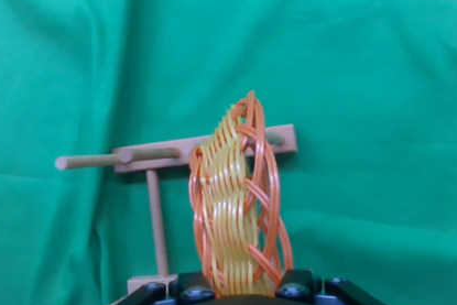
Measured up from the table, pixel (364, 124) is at 0.0 centimeters.
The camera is 40.9 centimeters above the table.
